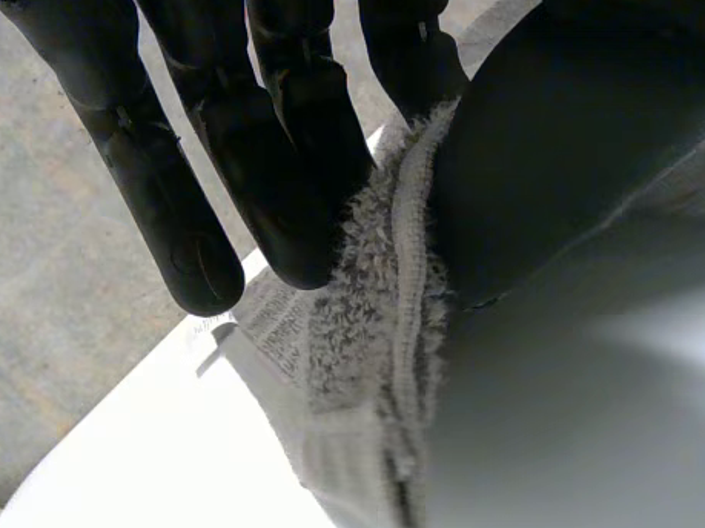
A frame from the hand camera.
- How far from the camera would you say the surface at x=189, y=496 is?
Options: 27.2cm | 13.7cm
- 27.2cm
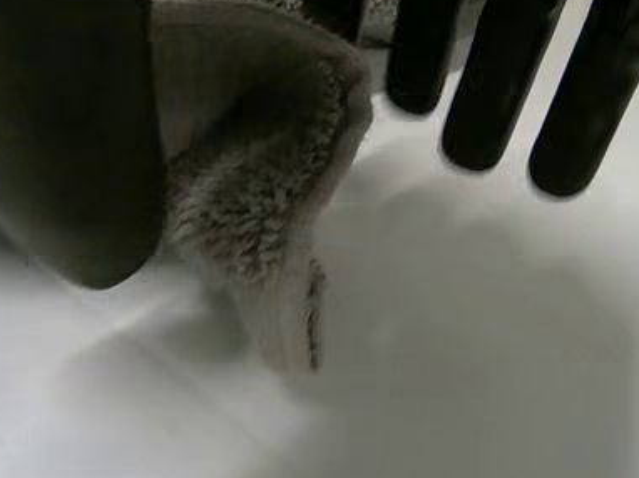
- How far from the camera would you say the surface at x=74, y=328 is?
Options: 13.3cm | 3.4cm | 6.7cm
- 13.3cm
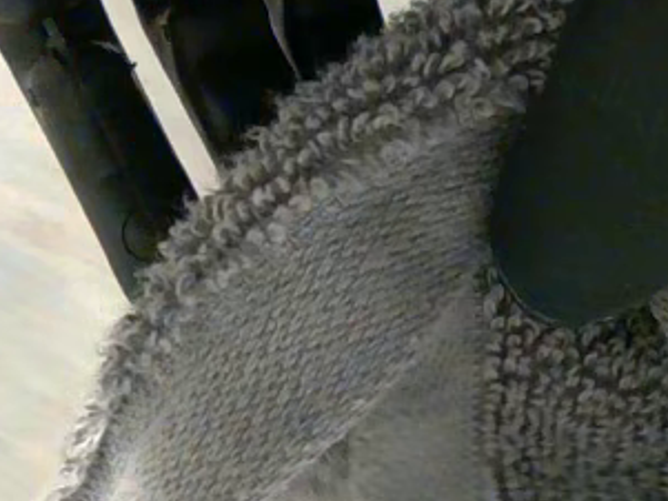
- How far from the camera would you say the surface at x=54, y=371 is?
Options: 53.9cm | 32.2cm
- 53.9cm
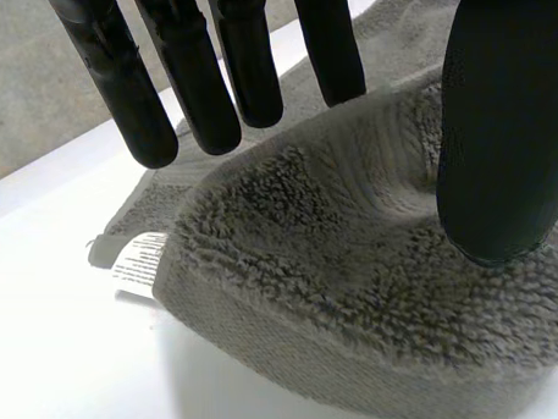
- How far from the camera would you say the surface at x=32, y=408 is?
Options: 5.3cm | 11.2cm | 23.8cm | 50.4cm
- 23.8cm
